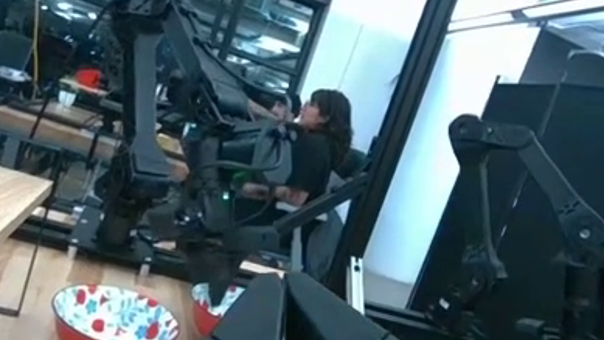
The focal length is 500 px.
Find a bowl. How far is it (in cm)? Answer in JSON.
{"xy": [117, 326], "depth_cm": 51.7}
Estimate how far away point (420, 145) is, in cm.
380.1
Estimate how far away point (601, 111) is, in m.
2.316
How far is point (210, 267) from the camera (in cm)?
61.5
